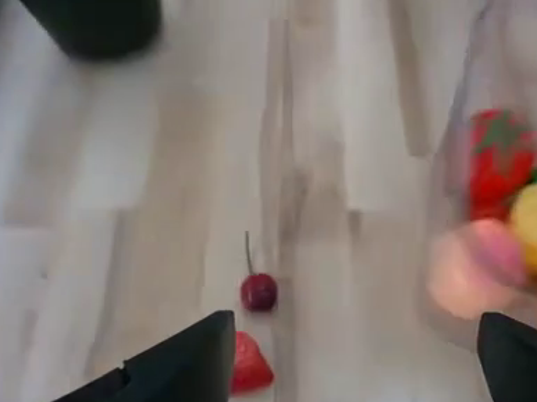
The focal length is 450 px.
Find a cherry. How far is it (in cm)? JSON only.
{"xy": [260, 284], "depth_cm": 25.0}
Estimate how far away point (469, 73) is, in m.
0.356
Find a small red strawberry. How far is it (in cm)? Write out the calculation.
Location: (253, 374)
Edge pixels: (252, 338), (252, 390)
Size in pixels = 390 - 338 = 52 px
Actual size ≈ 2.7 cm
Distance = focal length * actual size / size in pixels = 450 * 2.7 / 52 = 23.4 cm
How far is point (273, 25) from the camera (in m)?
0.364
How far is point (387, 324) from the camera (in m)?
0.265
